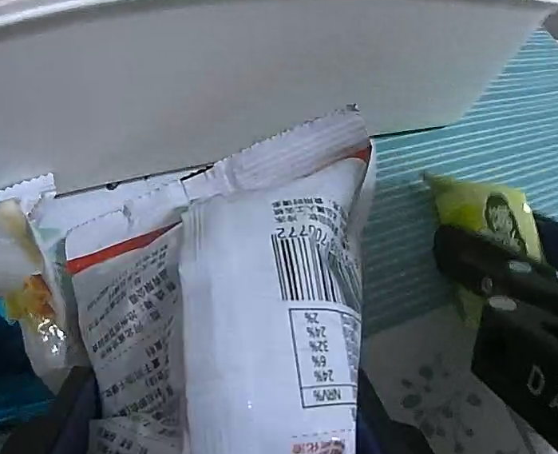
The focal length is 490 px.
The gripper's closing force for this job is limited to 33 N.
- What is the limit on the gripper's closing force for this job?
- 33 N
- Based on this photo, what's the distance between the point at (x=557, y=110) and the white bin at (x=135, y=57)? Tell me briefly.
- About 23.5 centimeters apart.
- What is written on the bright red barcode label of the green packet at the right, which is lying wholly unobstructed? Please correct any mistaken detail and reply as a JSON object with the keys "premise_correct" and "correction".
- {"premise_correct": false, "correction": "No red barcode label is visible on the green packet, and the packet is partly hidden by a black object."}
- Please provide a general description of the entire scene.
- A shiny packet with printed text fills the centre of a close view, in front of a white, box-like surface. A yellow-green packet and a black mechanical part appear at the right, and part of another packet is visible at the left. A ribbed blue-green surface lies in the background.
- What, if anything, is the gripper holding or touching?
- The gripper appears to be holding a white and silver packet with printed text.
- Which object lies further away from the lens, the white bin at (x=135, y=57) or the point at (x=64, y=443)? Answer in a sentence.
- That's the white bin at (x=135, y=57).
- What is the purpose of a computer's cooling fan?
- A cooling fan moves air through a computer to carry heat away from its components.
